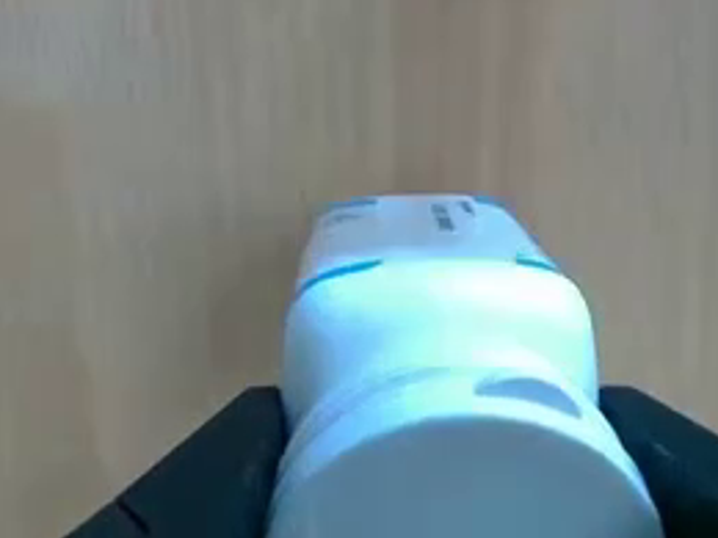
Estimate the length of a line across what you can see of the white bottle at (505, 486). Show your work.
Physical span ≈ 3.1 cm
Edge pixels: (277, 486), (644, 486)
Span in pixels = 644 − 277 = 367 px
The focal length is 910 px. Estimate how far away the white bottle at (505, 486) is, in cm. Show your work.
Depth = focal length × physical span / span in pixels = 910 × 3.1 / 367 = 7.7 cm
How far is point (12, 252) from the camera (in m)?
0.15
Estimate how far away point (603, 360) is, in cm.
15.5
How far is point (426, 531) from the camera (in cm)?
7.6
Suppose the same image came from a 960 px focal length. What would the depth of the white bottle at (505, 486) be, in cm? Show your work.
Depth = focal length × physical span / span in pixels = 960 × 3.1 / 367 = 8.1 cm
